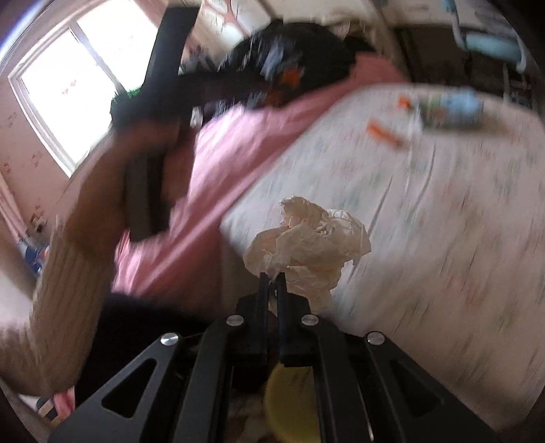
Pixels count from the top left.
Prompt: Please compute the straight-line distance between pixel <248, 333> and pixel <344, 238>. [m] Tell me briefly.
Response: About 0.086 metres, straight-line.

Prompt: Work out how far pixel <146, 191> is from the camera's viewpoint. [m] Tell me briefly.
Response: It's roughly 0.134 metres from the lens.

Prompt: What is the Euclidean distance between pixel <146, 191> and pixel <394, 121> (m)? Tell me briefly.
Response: Straight line: 0.376 metres.

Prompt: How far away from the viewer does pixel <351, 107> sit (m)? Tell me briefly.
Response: Estimated at 0.380 metres.

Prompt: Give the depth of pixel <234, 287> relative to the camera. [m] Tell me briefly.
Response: Looks like 0.350 metres.

